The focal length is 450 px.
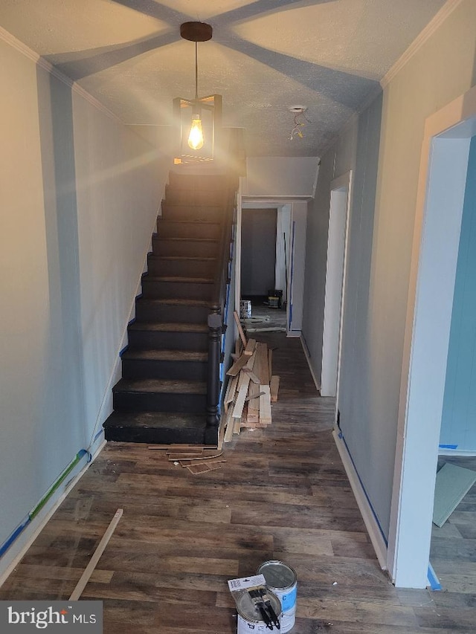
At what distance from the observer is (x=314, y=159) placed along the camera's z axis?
201 inches

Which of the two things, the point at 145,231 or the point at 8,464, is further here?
the point at 145,231

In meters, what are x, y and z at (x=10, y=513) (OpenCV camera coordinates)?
(-1.12, 0.96, 2.23)

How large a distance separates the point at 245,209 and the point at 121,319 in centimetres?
757

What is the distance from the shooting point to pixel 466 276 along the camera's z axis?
126 inches

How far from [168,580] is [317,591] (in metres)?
0.70

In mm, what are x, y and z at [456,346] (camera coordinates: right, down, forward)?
(1590, 217, 3305)

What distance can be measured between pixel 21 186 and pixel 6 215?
22cm

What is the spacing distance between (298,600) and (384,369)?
1.18m

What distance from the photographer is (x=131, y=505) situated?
108 inches

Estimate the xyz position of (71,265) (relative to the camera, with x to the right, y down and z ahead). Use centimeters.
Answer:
(-104, -32, 284)

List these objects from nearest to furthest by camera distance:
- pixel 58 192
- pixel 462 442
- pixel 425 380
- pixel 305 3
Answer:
pixel 305 3
pixel 425 380
pixel 58 192
pixel 462 442

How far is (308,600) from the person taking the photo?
6.74 feet

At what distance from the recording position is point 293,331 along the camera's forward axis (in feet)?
22.9

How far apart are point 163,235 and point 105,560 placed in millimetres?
3529

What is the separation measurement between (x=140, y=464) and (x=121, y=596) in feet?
3.91

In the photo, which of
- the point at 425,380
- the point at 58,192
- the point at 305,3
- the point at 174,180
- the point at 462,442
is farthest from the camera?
the point at 174,180

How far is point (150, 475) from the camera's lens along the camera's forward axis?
308 centimetres

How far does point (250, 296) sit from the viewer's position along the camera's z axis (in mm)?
11023

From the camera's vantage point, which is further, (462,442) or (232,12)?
(462,442)

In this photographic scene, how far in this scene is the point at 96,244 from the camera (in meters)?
3.25

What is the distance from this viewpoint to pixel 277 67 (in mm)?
2312

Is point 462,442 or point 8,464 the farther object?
point 462,442
